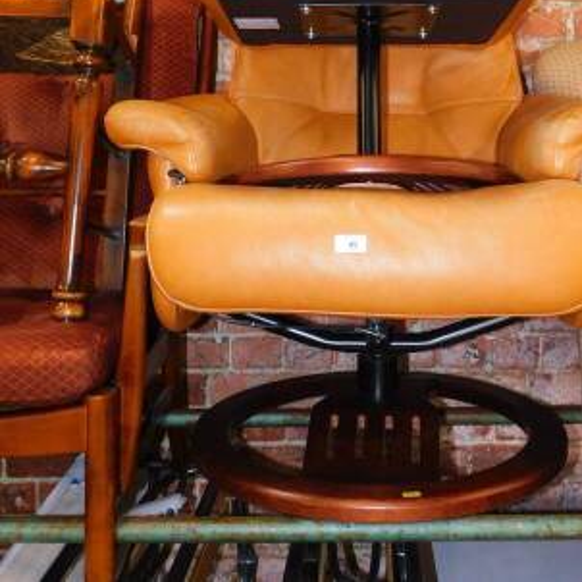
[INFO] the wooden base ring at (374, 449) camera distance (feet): 6.3
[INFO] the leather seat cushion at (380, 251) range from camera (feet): 5.7
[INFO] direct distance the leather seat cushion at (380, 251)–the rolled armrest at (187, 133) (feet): 1.1
